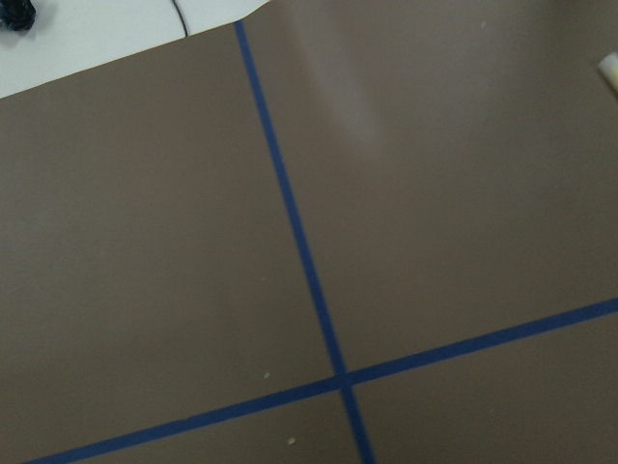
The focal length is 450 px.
Tell me how far it is between pixel column 261, row 382 and pixel column 471, row 24. In millimeters, please. It comes to 393 millimeters.
Tell me how far it is between pixel column 419, row 349 and pixel column 160, row 342. In millimeters, please. It comes to 218 millimeters.
Tell me how far it is between pixel column 286, row 296 and pixel column 360, row 43. In millimeters, please. It comes to 269 millimeters.
Please report the distance between the lens and pixel column 189, row 163. In millimeters, please. Close to 442 millimeters.
Is pixel column 471, row 24 nearer than 800 millimeters to the camera or not? Reply YES or NO. YES
what is distance of pixel column 419, row 349 to the camera
In millimeters, please. Pixel column 419, row 349 sits about 353 millimeters away.
